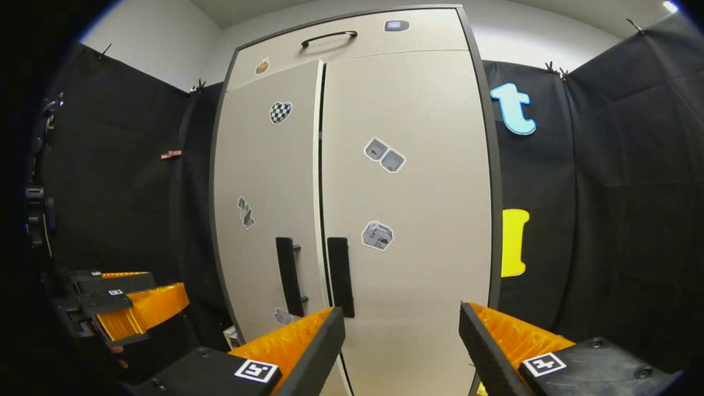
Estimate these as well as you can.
nearest pick (the point at (325, 237), the point at (555, 71))	the point at (325, 237)
nearest pick (the point at (481, 120), the point at (320, 50))	the point at (481, 120)
nearest pick (the point at (228, 262), the point at (347, 237))	the point at (347, 237)
viewer distance to the point at (279, 161)	40.7 cm
direct distance the point at (228, 262)–the point at (320, 50)	49.1 cm
